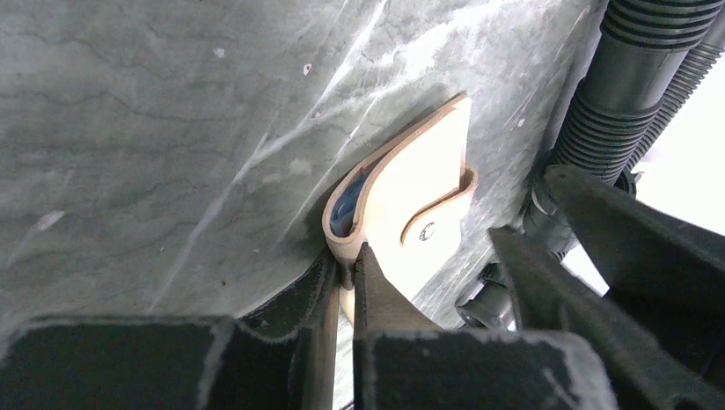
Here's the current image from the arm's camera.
(1) How far from the point at x=141, y=335 is the card holder located at x=414, y=201? In cm, please. Tell me briefly.
Solution: Around 13.2 cm, point to point.
(2) Checking: how far is the card holder located at x=414, y=201 from my camera right now? In cm, please. Tell me briefly.
Solution: I'd estimate 15.8 cm.
(3) How far is the point at x=644, y=283 from where the picture was taken? In cm, please. Tell me briefly.
Solution: Estimated at 17.0 cm.
(4) How far is the point at x=141, y=335 from where the picture was taken? In cm, please. Tell me briefly.
Solution: Roughly 3.3 cm.
(5) Estimate how far from the lens the point at x=406, y=132 is. In cm, please. Tell me briefly.
Solution: It's 13.8 cm away.
